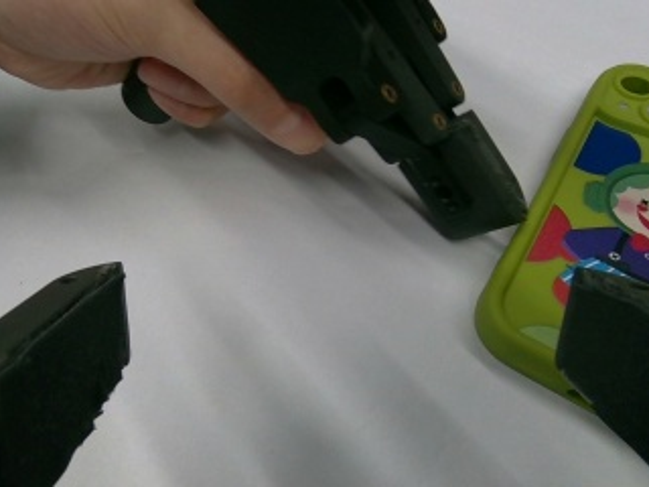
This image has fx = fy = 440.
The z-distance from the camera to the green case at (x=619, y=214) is 0.16m.
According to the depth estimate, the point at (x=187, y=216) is 0.18m from the camera.
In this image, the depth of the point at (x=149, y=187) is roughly 0.19m.
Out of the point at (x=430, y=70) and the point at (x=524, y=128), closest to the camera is the point at (x=430, y=70).
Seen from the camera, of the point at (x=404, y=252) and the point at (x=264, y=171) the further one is the point at (x=264, y=171).
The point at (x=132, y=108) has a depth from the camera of 0.17m.
